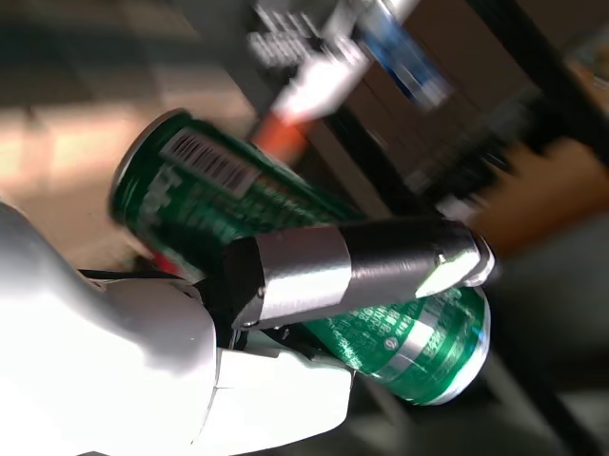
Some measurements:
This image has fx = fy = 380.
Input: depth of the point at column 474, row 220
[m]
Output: about 2.92 metres
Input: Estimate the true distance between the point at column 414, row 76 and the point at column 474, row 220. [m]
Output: about 2.71 metres
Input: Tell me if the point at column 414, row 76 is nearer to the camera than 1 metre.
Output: yes
